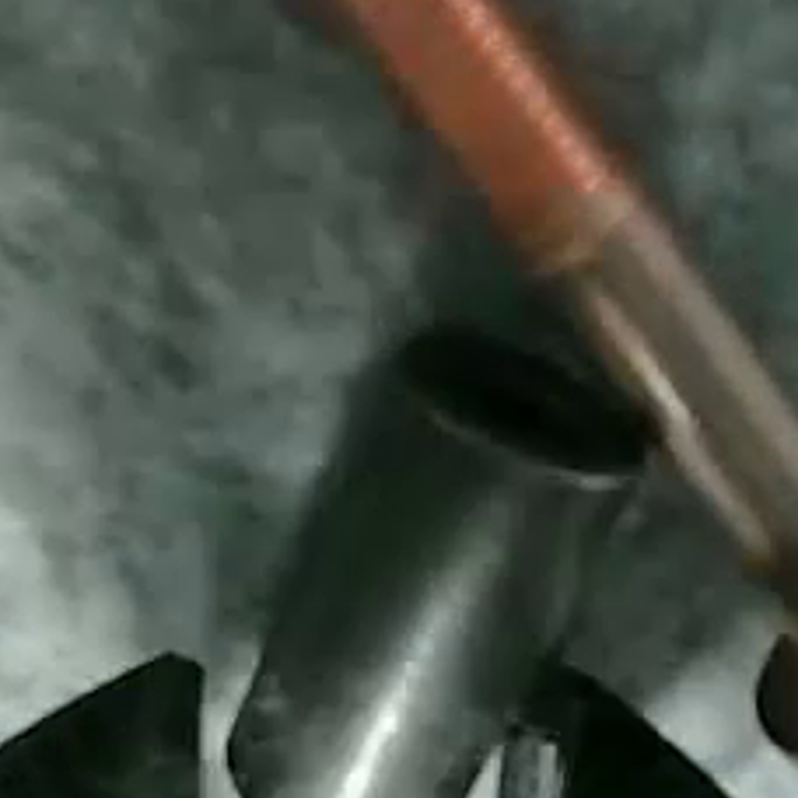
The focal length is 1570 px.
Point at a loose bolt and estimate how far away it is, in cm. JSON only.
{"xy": [684, 393], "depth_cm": 10.2}
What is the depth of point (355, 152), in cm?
10.6
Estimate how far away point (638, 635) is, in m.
0.120
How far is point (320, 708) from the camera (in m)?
0.111
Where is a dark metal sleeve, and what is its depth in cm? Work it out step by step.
Pixel: (421, 582)
Edges: (294, 537), (535, 666)
Apparent size = √((535 - 294)² + (666 - 537)²) = 273 px
Physical size ≈ 2.0 cm
Distance = focal length × physical size / apparent size = 1570 × 2.0 / 273 = 11.5 cm
